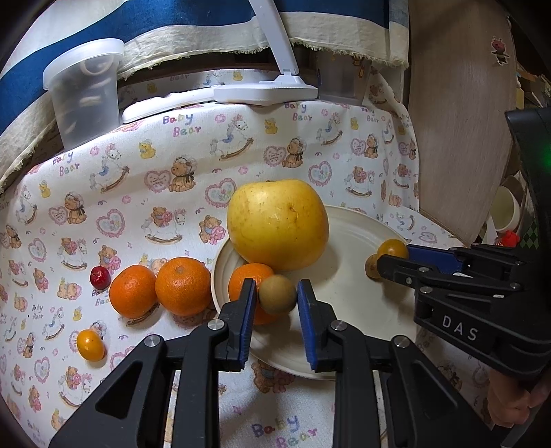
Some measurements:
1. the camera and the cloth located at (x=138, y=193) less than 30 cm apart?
Yes.
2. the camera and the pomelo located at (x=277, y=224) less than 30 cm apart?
Yes.
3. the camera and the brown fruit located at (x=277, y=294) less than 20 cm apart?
Yes.
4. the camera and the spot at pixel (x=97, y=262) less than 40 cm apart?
Yes.
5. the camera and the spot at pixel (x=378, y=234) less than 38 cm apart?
Yes.
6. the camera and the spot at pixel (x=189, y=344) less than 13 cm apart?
Yes.
